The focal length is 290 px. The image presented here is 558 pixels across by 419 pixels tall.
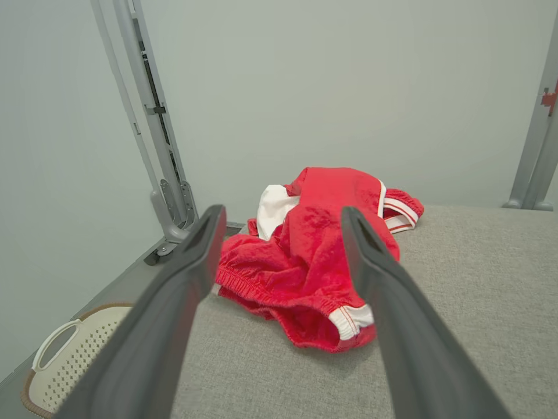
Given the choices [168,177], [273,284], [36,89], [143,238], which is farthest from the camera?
[168,177]

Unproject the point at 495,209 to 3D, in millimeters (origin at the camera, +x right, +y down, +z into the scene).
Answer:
(336, 0, 436)

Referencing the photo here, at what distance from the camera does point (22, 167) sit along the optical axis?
1.860ft

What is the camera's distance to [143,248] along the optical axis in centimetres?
90.4

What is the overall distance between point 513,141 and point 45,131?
41.25 inches

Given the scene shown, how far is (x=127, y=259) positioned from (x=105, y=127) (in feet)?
1.27

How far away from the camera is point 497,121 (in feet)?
2.01

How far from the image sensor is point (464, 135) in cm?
65.0

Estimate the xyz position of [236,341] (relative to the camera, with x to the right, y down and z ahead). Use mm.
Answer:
(-43, 133, 288)

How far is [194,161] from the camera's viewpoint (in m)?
0.96

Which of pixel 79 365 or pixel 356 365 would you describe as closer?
pixel 356 365

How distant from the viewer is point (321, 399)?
0.23m

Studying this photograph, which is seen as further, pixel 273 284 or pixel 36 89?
pixel 36 89

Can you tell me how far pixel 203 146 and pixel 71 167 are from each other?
0.37 m

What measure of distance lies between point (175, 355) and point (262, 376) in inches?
8.64

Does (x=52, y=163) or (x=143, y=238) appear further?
(x=143, y=238)

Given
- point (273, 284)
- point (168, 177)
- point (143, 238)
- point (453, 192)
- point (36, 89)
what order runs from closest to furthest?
1. point (273, 284)
2. point (36, 89)
3. point (453, 192)
4. point (143, 238)
5. point (168, 177)

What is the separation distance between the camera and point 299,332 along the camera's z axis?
10.76 inches

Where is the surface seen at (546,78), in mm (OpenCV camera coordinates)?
(543, -265, 549)

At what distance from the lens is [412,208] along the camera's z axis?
15.59 inches

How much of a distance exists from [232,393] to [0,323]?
613mm

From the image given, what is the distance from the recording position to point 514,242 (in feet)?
1.15

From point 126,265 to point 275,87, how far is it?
67.5 cm
